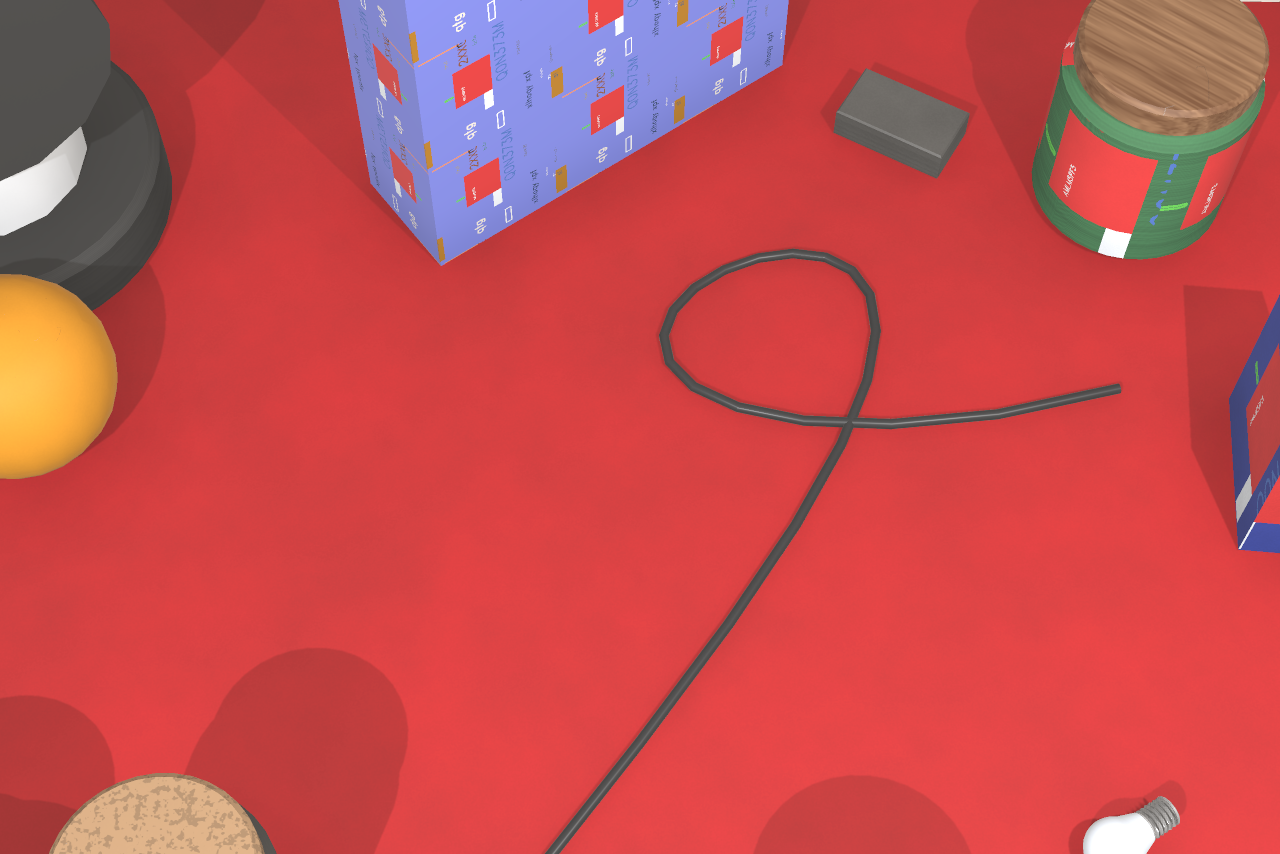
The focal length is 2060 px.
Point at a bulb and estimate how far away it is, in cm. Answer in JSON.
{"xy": [1131, 829], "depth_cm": 71.7}
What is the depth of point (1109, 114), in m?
0.799
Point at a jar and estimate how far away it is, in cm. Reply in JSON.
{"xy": [1149, 122], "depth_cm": 78.8}
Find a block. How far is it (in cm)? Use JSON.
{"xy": [901, 123], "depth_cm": 88.0}
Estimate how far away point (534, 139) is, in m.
0.834
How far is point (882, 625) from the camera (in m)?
0.778
